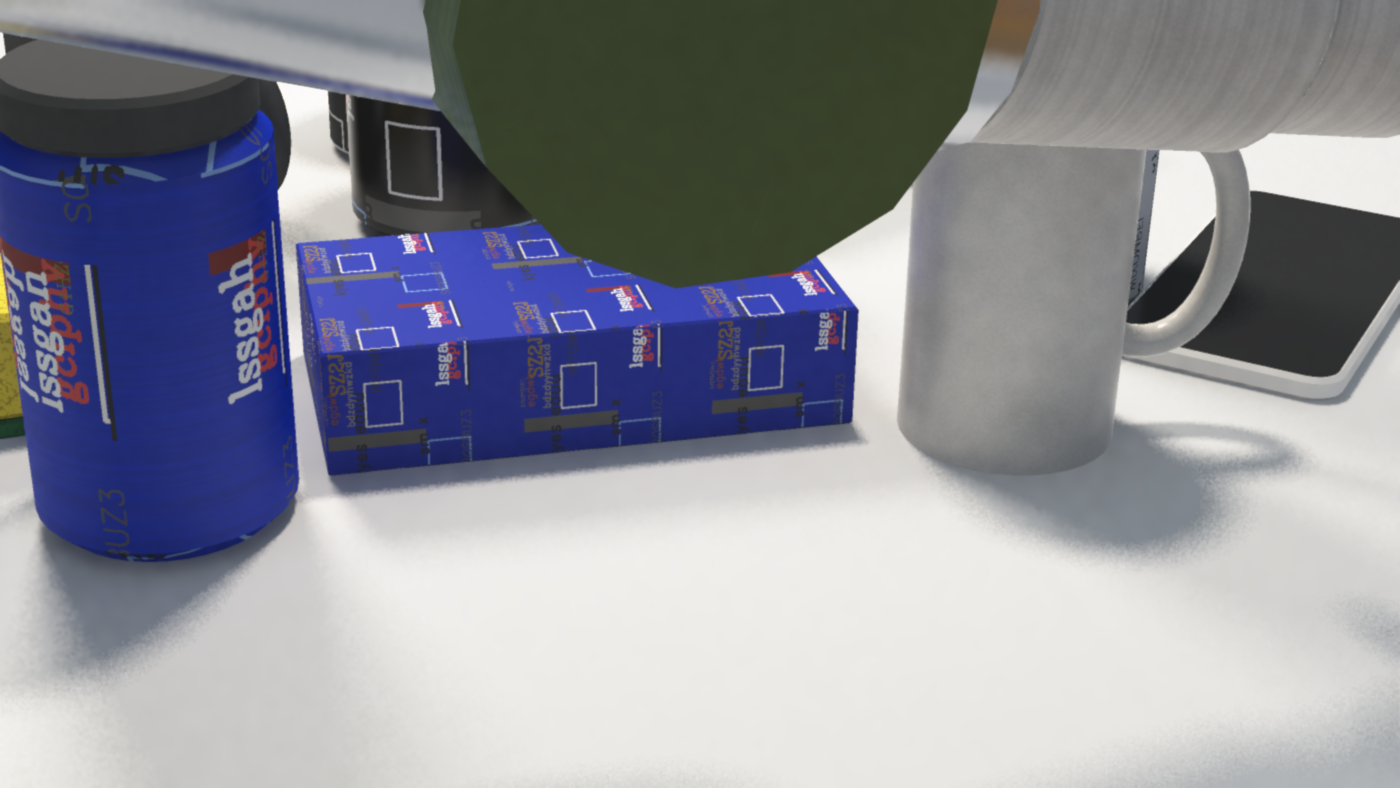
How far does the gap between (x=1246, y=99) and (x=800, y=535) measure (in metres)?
0.192

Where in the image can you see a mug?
(1038, 300)

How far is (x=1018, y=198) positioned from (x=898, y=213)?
22.6 centimetres

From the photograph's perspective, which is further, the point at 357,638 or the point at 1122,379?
the point at 1122,379

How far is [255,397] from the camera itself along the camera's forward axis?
0.555 m

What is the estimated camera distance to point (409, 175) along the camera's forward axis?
2.446 feet

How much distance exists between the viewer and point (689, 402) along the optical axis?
0.628 metres

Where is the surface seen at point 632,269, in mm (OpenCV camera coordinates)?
(-12, -23, 381)

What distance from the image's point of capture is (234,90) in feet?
1.718

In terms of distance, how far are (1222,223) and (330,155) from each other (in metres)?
0.383

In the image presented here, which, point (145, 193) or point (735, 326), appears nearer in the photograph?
point (145, 193)

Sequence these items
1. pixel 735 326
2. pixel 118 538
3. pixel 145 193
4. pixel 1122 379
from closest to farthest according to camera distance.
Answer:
pixel 145 193, pixel 118 538, pixel 735 326, pixel 1122 379

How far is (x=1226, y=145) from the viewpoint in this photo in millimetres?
465

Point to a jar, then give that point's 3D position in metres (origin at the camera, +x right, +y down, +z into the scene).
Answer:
[145,300], at (-0.138, -0.023, 0.525)

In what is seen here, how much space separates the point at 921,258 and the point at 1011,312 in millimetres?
32

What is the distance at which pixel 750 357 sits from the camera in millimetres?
626

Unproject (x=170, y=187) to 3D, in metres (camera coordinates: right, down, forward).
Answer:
(-0.130, -0.051, 0.515)

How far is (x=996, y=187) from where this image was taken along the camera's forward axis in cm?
58.1

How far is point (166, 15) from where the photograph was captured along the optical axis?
0.361 meters
